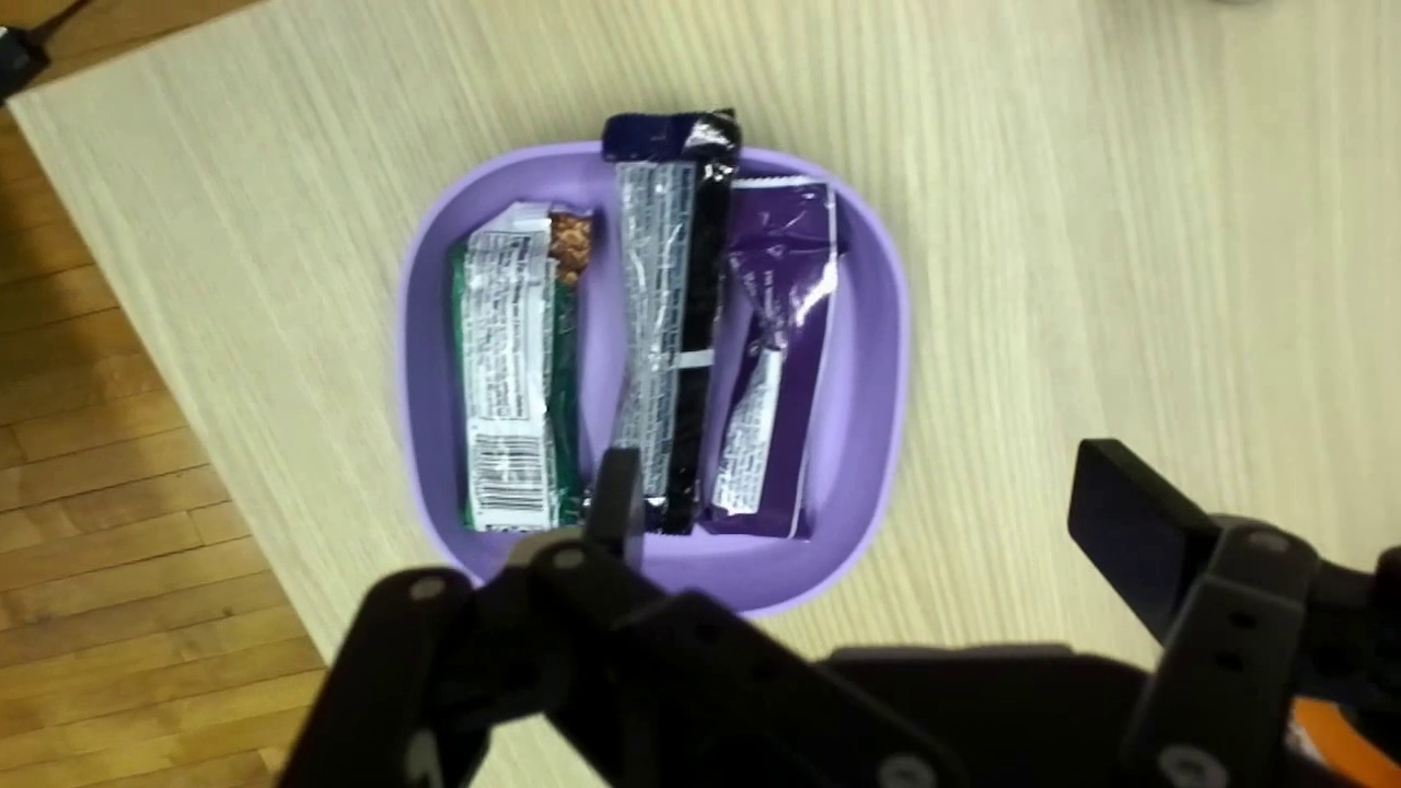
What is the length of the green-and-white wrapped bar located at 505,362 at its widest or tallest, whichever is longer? ~12.5 centimeters.
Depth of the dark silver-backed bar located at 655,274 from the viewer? ~26.9 centimeters.
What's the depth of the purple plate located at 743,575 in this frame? ~33.6 centimeters.
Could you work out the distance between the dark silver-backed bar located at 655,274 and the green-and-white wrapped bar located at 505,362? ~6.5 centimeters.
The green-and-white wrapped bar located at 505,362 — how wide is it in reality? ~4.2 centimeters.
